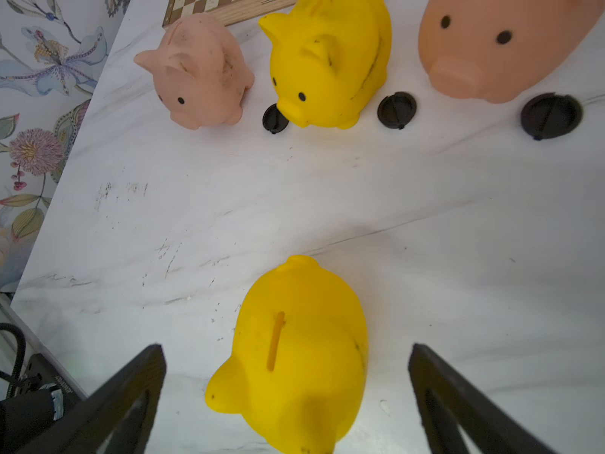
Of the spot at (66,195) and the spot at (380,80), the more remote from the camera is the spot at (66,195).
Of the spot at (484,385) and the spot at (414,190), the more remote from the camera is the spot at (414,190).
Of the spot at (528,319) and the spot at (61,402), the more remote from the camera is the spot at (61,402).
The segment joining the spot at (61,308) and the spot at (414,190) has a length of 22 inches.
The camera is separated from the spot at (61,308) by 16 inches.
The distance separating the spot at (61,402) and the spot at (66,195) is roughly 13 inches.
The spot at (484,385) and the spot at (528,319) are 2 inches apart.
